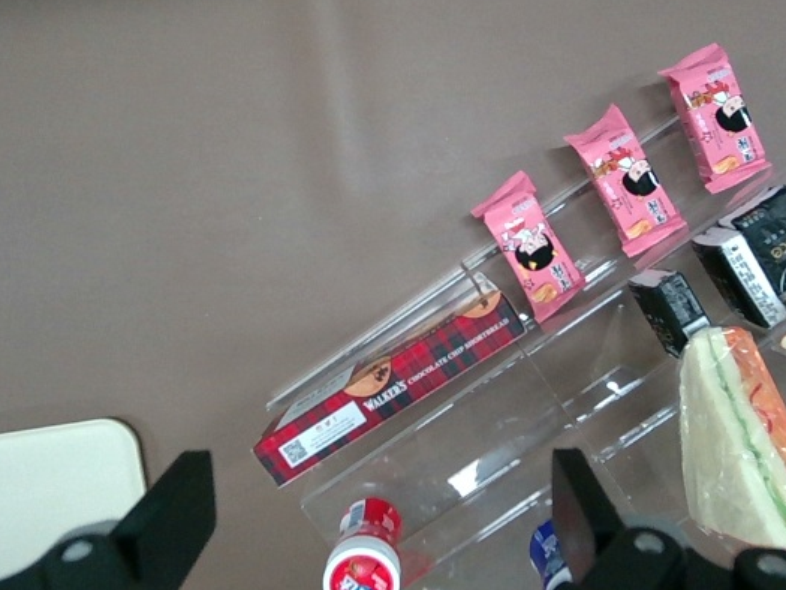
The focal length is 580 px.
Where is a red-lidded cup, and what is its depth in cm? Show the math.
Pixel: (366, 574)
Edges: (330, 555), (399, 557)
Apparent size = √((399 − 330)² + (557 − 555)²) = 69 px
True size ≈ 4.9 cm
Distance = focal length × true size / apparent size = 580 × 4.9 / 69 = 41.2 cm
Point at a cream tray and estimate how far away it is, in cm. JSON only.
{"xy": [29, 487], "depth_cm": 57.3}
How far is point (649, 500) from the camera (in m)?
0.574
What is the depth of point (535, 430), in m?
0.572
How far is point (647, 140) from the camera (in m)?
0.564
